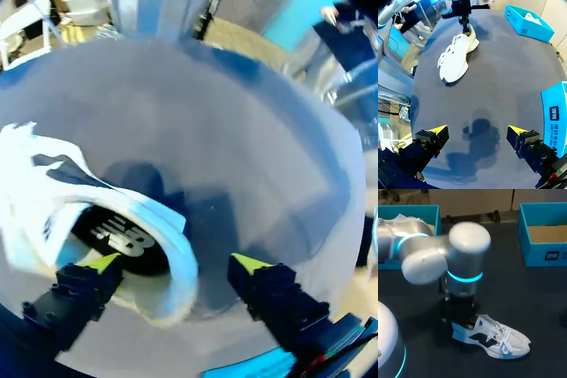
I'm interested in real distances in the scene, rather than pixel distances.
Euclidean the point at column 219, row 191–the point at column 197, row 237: 63 millimeters
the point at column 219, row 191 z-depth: 205 millimeters
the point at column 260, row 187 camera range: 219 millimeters
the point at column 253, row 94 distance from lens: 225 millimeters
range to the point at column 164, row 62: 194 millimeters
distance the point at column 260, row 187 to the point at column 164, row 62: 230 millimeters
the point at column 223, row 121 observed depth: 209 millimeters
